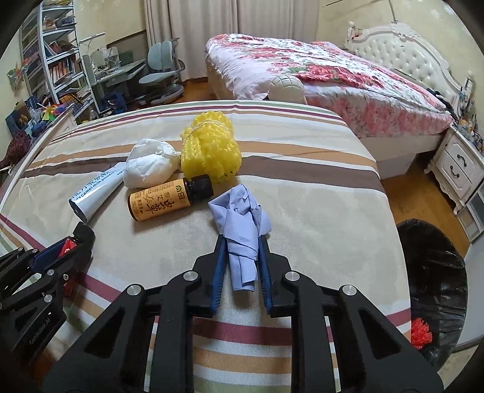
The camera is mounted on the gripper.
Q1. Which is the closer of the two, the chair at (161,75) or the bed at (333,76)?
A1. The bed

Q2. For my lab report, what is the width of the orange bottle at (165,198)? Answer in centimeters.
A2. About 2.3 centimeters

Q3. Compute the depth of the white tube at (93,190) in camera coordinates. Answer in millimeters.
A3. About 136 millimeters

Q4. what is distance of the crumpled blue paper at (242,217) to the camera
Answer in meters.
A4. About 0.118 meters

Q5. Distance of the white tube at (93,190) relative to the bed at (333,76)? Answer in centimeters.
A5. About 65.1 centimeters

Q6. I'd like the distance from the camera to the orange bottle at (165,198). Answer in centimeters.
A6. About 13.4 centimeters

